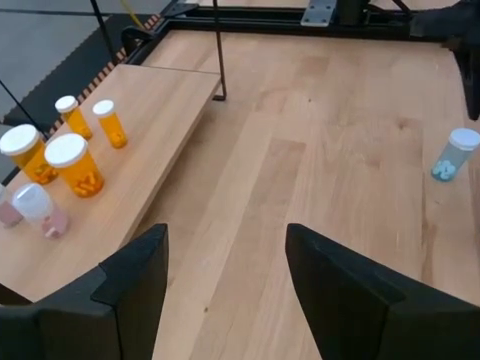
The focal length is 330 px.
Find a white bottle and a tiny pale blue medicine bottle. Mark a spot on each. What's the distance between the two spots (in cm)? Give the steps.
White bottle: pixel (32, 203), depth ≈ 31.7 cm
Tiny pale blue medicine bottle: pixel (464, 141), depth ≈ 33.1 cm
Offset in the image plane ≈ 44.3 cm
Depth offset = 33.1 − 31.7 = 1.4 cm
Straight-line distance = √(offset in the image plane² + depth offset²) = √(44.3² + 1.4²) = 44.3 cm
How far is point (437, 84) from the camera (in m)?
0.48
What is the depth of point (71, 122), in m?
0.42
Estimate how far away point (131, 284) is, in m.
0.07
